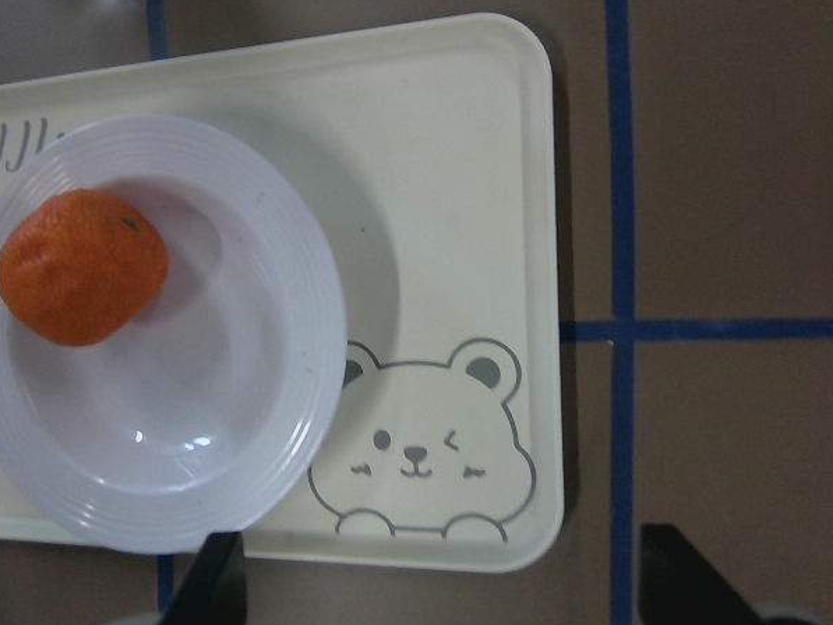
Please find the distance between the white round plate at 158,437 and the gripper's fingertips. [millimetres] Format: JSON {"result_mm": 248}
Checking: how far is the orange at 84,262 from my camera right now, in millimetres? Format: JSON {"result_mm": 303}
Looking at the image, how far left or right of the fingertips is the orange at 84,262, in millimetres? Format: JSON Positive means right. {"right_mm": -156}
